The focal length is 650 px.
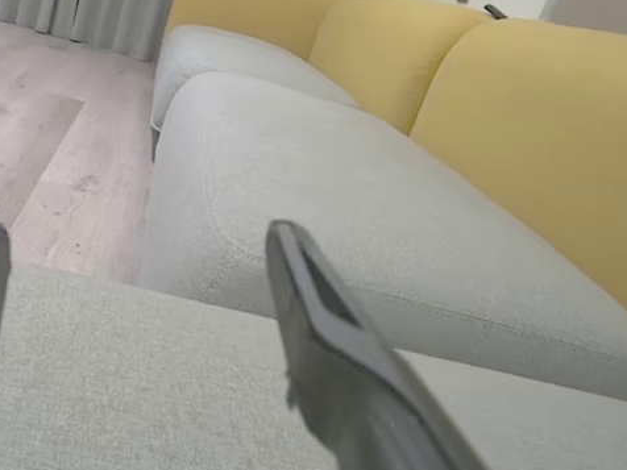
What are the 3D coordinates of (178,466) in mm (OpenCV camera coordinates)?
(-58, 101, 280)

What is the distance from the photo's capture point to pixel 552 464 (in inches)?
16.12

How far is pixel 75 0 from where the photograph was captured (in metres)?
3.330

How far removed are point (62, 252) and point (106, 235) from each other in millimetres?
161

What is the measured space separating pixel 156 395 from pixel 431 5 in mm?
1861

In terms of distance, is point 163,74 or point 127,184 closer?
point 127,184

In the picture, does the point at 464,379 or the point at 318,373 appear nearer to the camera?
the point at 318,373

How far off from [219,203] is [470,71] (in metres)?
0.988

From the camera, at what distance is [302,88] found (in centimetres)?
180.2

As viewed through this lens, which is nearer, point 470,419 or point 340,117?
point 470,419

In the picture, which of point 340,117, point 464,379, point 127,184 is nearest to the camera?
point 464,379

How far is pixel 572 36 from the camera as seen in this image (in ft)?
4.461

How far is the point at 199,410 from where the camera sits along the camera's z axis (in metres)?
0.323

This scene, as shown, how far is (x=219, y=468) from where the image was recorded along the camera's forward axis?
29.0 centimetres

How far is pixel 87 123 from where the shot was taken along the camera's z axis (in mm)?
2016

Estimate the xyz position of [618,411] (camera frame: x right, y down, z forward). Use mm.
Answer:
(212, 126, 541)

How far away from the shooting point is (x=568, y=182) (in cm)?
115.5

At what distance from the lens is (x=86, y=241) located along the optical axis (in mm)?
1261

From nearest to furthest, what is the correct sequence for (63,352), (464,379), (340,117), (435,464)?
1. (435,464)
2. (63,352)
3. (464,379)
4. (340,117)

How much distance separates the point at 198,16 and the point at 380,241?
7.957 feet

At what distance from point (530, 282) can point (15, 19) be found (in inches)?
131.43

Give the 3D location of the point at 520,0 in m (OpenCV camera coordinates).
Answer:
(0.586, -0.685, 2.043)

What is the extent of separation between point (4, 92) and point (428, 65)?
133.8 cm
